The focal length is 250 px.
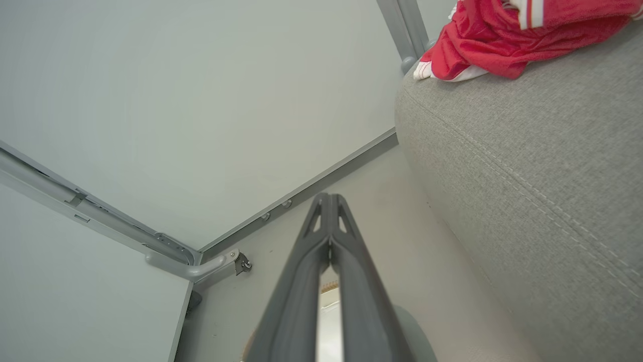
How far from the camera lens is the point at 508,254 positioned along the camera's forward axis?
207mm

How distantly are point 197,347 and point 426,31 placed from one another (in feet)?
3.609

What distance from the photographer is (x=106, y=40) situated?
50.6 centimetres

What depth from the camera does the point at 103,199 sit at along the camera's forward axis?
746 mm

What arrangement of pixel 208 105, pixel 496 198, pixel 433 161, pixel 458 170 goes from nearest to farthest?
1. pixel 496 198
2. pixel 458 170
3. pixel 433 161
4. pixel 208 105

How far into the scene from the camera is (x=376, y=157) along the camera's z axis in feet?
2.662

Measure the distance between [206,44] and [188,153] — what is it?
0.989ft

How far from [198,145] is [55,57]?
0.349 m

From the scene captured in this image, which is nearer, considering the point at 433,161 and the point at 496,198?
the point at 496,198

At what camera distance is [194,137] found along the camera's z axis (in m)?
0.672

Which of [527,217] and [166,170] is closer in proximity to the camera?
[527,217]

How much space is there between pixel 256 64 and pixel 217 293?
0.752 m

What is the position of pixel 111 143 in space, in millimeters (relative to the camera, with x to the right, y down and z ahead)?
(-564, -101, 645)

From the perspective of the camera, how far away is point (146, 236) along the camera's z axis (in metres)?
0.826

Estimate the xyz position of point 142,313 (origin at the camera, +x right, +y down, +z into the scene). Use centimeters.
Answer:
(-49.1, 36.5, 65.7)

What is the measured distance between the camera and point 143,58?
540 mm

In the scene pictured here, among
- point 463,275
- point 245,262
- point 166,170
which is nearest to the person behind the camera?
point 463,275

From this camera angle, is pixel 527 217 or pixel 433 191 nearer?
pixel 527 217

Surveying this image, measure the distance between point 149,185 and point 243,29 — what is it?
53.5cm

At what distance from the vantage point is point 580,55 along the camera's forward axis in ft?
0.618

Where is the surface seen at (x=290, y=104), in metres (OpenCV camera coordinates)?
(-0.082, -0.203, 0.655)

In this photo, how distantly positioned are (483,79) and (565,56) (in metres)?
0.066

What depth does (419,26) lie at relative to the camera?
583 millimetres
